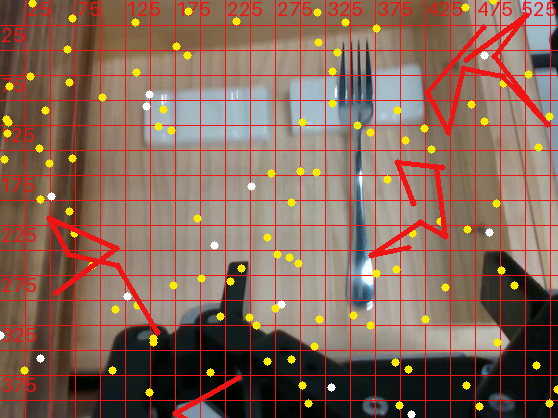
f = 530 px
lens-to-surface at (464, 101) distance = 37 centimeters
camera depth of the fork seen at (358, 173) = 40 centimeters
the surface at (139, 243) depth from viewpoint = 42 centimeters
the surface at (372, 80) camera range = 41 centimeters
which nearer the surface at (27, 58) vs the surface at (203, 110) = the surface at (27, 58)
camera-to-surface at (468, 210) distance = 36 centimeters
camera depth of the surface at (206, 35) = 44 centimeters
